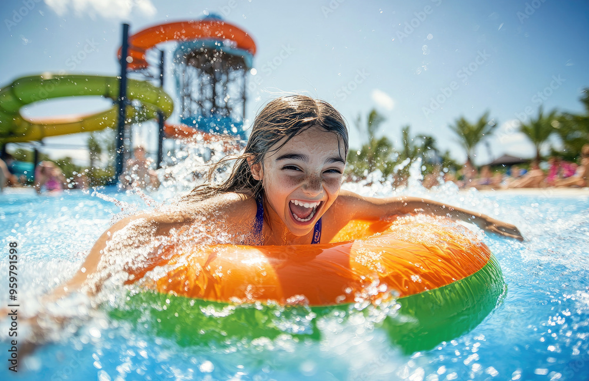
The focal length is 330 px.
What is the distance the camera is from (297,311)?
1383 millimetres

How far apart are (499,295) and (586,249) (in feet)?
4.96

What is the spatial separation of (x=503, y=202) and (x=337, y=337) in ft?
24.7

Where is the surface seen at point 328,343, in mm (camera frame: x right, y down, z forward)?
(138, 609, 1320)

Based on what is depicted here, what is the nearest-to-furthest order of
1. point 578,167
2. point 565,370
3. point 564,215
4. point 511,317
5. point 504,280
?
point 565,370, point 511,317, point 504,280, point 564,215, point 578,167

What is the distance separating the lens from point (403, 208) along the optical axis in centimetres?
269

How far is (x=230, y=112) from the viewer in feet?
46.6

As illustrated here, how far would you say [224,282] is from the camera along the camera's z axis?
1.44 meters

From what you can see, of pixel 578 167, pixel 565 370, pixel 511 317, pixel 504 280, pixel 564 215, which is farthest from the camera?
pixel 578 167

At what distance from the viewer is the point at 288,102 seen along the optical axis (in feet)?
7.34

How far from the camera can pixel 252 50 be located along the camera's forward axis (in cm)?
1099

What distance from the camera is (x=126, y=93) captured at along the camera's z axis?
28.3ft

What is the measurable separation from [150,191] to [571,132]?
74.0ft

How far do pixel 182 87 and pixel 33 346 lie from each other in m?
12.7

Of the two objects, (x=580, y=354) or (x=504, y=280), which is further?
(x=504, y=280)

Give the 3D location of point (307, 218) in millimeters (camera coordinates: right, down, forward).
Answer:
(85, 178, 2123)

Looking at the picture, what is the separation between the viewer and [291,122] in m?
2.07

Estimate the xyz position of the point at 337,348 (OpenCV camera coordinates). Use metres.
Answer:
(0.17, 0.62, 1.30)

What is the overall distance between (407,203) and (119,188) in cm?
764

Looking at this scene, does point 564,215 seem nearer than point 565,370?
No

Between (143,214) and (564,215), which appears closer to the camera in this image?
(143,214)

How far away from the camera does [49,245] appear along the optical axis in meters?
3.09

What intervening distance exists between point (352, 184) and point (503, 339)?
456 centimetres
